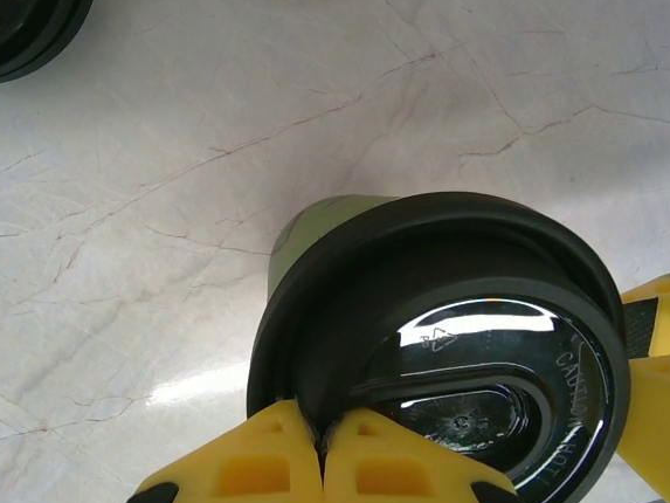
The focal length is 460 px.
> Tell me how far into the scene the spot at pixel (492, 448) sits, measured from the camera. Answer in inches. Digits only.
4.0
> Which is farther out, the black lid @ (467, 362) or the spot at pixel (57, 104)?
spot at pixel (57, 104)
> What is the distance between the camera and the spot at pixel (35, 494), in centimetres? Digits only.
20.5
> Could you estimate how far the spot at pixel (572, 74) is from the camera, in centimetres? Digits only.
21.3
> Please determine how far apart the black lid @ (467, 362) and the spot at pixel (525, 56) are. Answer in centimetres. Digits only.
17.0
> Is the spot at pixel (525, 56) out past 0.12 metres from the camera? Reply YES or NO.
YES
